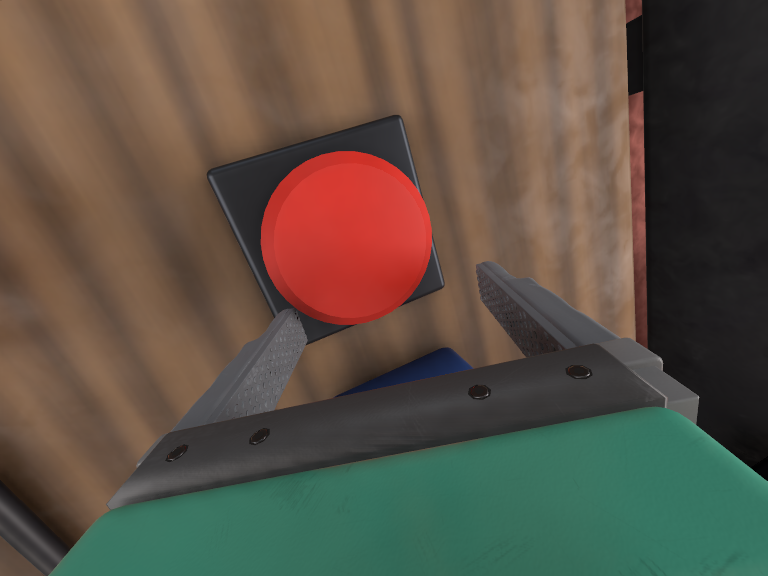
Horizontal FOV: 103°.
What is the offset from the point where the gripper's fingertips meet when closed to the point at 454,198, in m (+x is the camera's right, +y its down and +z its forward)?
(0.053, -0.080, 0.054)

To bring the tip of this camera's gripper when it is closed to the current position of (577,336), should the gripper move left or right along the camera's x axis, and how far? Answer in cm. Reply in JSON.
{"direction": "right", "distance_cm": 5.5}

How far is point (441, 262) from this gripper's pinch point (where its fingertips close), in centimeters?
8.5

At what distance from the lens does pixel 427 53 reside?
20.8 cm

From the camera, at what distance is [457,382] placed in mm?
70

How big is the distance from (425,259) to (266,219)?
3.66 inches

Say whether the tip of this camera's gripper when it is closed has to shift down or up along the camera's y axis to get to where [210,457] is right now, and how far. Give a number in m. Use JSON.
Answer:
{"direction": "down", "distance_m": 0.028}

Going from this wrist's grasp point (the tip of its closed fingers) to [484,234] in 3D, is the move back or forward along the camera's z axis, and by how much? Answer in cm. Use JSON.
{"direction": "forward", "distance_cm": 7.0}

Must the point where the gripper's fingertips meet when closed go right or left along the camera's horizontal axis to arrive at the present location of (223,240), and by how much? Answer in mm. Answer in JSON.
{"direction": "left", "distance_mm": 109}

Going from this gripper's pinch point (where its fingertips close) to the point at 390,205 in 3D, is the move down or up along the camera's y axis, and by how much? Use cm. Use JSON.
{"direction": "up", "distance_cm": 5.6}

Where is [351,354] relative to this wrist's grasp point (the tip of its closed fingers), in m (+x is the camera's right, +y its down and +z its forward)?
(-0.029, 0.045, 0.063)

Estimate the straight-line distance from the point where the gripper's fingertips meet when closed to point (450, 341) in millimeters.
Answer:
111

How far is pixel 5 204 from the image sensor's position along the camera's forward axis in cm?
16.8

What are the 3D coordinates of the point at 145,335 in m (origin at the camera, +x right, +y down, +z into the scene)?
(-0.160, 0.032, 0.203)

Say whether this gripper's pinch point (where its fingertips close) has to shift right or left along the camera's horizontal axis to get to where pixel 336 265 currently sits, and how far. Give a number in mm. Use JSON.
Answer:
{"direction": "left", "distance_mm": 29}

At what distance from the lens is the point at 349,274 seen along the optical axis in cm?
17.2

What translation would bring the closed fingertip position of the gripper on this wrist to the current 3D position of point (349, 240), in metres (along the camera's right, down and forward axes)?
(-0.021, -0.036, -0.019)

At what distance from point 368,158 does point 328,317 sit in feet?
0.301

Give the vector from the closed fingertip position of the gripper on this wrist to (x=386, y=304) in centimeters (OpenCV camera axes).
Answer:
(-0.1, 0.0, -0.1)

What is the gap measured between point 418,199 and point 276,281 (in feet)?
0.306
